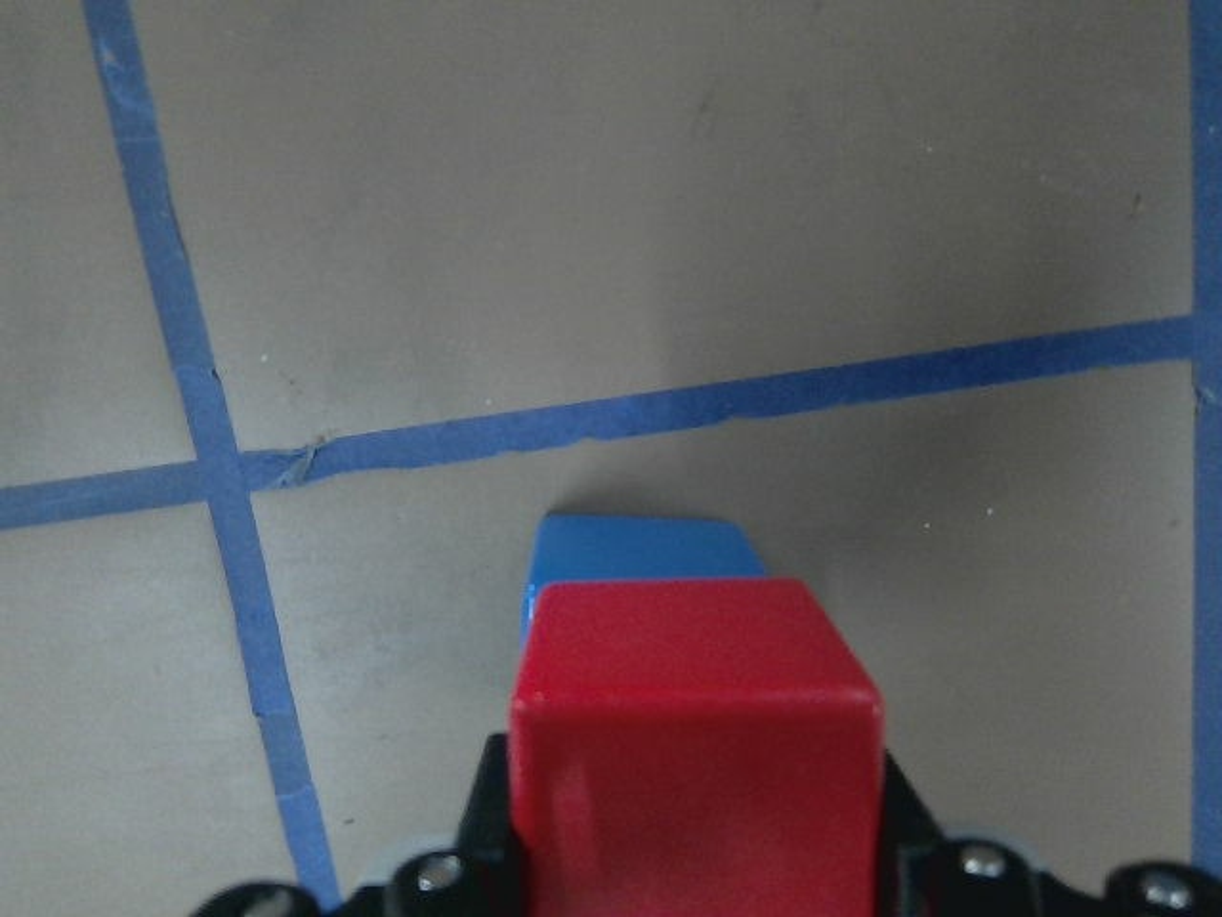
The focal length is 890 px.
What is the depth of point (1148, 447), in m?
0.214
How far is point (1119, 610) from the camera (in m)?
0.223
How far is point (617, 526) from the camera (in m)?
0.209
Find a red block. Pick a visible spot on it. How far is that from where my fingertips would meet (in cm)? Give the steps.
Where the fingertips would meet: at (680, 778), depth ≈ 16.0 cm
Red block: at (697, 721), depth ≈ 11.5 cm
Forward = object depth − fingertip depth = 11.5 − 16.0 = -4.5 cm
Right of the fingertips ≈ -0.1 cm
Down from the fingertips ≈ -2.4 cm
Distance = √(forward² + right² + down²) = √((-4.5)² + (-0.1)² + (-2.4)²) = 5.1 cm
